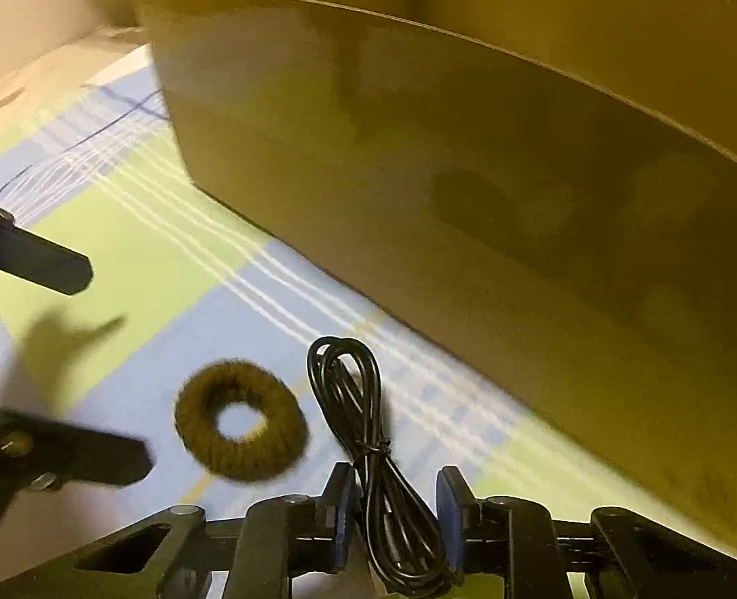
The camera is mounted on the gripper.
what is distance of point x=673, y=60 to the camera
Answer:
Measured from the camera, point x=673, y=60 is 232 millimetres away.
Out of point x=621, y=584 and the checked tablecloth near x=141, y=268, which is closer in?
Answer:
Of point x=621, y=584 and the checked tablecloth near x=141, y=268, the lower depth value goes to point x=621, y=584.
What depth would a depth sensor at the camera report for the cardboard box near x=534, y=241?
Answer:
The estimated depth of the cardboard box near x=534, y=241 from the camera is 130 millimetres.
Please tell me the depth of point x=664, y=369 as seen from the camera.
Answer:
The camera's distance to point x=664, y=369 comes out to 120 millimetres.
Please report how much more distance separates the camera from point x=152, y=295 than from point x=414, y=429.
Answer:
Behind point x=414, y=429, at a greater camera distance, sits point x=152, y=295, by 45 millimetres.
